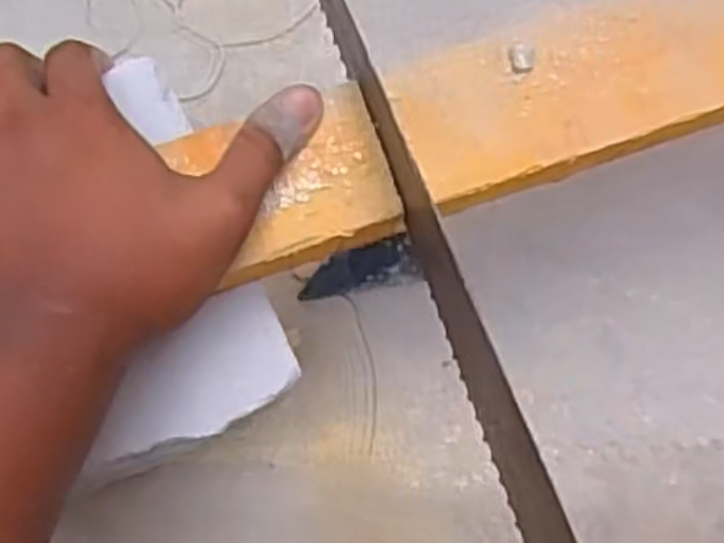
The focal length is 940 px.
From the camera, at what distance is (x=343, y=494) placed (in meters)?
0.474

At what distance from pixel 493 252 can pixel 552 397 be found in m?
0.078

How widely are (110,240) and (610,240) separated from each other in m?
0.288

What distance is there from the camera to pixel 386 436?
479mm

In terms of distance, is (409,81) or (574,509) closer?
(409,81)

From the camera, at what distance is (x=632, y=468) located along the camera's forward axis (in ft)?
1.590

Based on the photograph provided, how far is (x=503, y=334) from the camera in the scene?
48.7cm

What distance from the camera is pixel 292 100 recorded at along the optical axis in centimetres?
34.5

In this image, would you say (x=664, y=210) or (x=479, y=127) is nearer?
(x=479, y=127)

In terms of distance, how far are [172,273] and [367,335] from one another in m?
0.192

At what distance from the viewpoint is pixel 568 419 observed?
0.486m

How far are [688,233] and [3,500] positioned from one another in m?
0.384

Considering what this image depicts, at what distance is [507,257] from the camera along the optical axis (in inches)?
19.22

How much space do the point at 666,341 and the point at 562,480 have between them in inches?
3.50

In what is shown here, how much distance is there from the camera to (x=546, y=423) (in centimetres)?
48.3

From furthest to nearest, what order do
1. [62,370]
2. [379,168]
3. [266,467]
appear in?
[266,467] → [379,168] → [62,370]

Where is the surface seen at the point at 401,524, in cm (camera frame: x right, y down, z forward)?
(1.9, 12.6, 47.4)

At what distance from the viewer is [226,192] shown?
31.8 centimetres

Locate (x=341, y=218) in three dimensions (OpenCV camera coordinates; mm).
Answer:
(-8, -20, 352)

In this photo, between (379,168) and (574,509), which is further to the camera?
(574,509)

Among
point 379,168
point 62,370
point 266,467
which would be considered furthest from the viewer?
point 266,467

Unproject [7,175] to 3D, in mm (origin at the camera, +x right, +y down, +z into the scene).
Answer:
(-119, -32, 307)

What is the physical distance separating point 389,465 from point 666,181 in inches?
8.08
